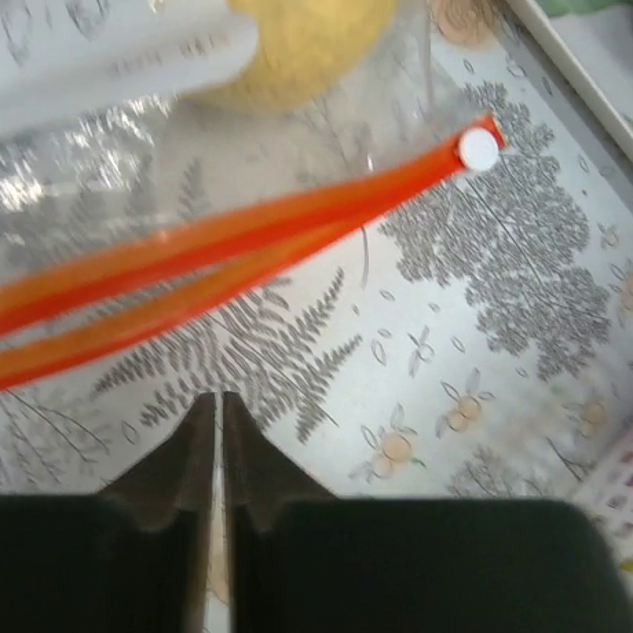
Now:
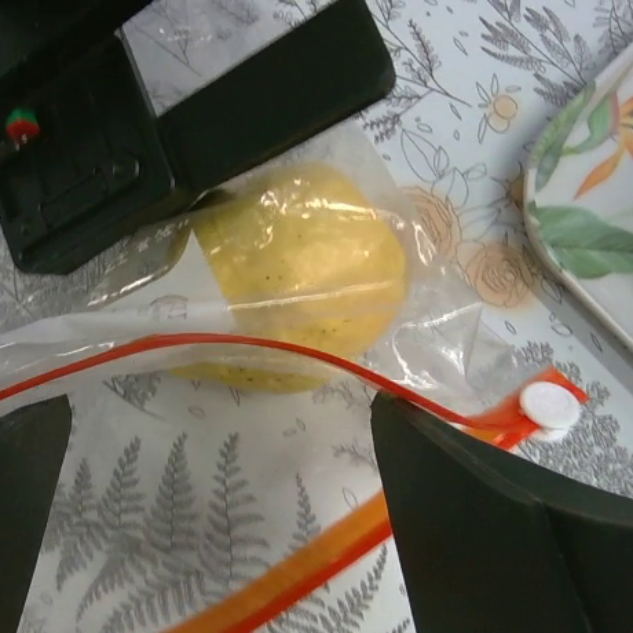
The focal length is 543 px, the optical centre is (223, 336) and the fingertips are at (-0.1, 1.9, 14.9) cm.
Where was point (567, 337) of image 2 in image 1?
[521, 79]
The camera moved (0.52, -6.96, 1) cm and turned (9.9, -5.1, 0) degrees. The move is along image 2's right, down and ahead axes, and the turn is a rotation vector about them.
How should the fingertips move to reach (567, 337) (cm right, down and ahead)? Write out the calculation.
In image 1: (521, 79)
Lens distortion: small
Without the rotation = (521, 79) rotated by (-9.9, 5.1, 0) degrees = (565, 176)
Shift in y = 176 − 337 = -161 px
Pixels from centre = 176 − 336 = -160 px
Depth = (focal length × move down − pixels from centre × move ahead) / shift = (543 × (-6.96) − (-160) × 1) / (-161) = (-3779.28 − (-160)) / (-161) = -3619.28 / (-161) = 22.5 cm
Right of the camera ≈ 14.5 cm
Down from the camera ≈ 0.1 cm
From the fingertips = (right, down, depth) − fingertips = (14.5, 0.1, 22.5) − (-0.1, 1.9, 14.9) = (14.6, -1.8, 7.6) cm
Would the fingertips close on that exact spot? no
